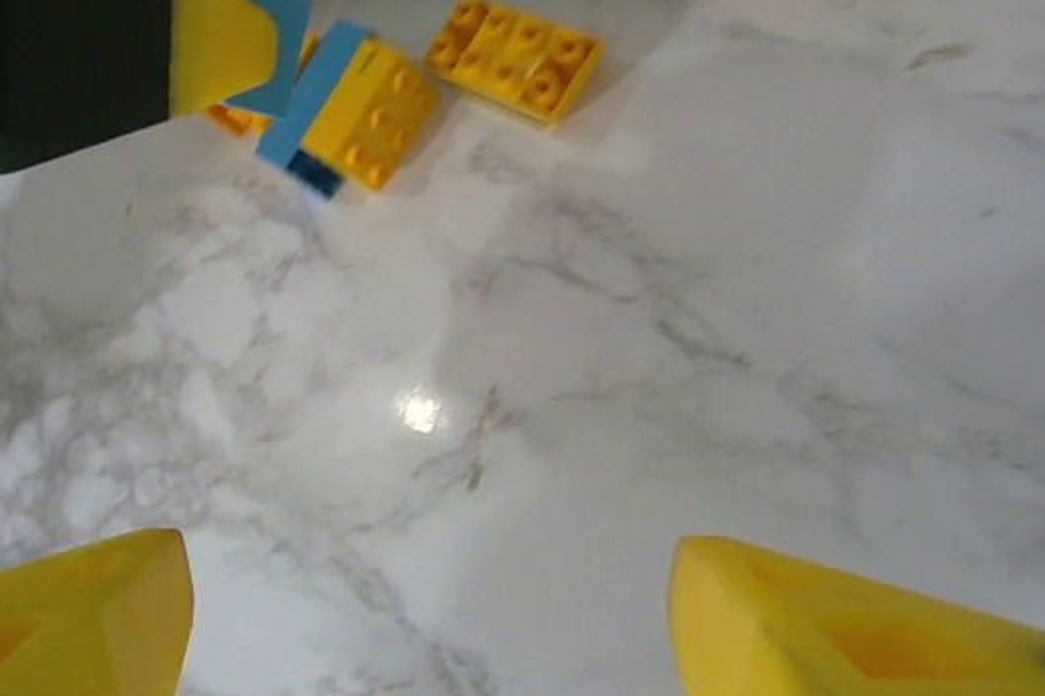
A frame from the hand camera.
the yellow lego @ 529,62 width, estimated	0.03 metres.
